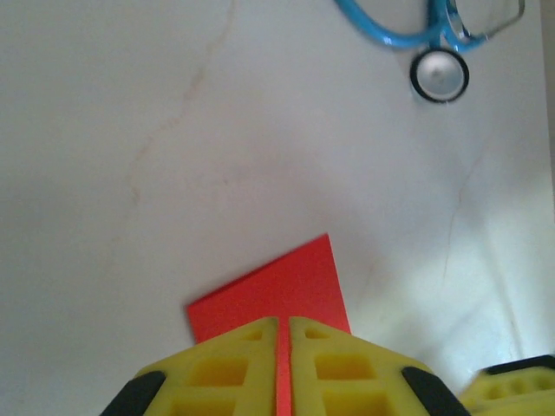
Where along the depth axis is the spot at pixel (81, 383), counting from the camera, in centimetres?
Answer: 13.3 cm.
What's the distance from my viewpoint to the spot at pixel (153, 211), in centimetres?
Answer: 14.9 cm.
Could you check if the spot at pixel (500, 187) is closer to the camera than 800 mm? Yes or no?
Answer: Yes.
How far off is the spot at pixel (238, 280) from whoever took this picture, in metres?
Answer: 0.175 m.
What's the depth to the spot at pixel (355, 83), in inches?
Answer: 8.9 in.
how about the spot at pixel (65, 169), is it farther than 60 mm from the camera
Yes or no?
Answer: Yes.
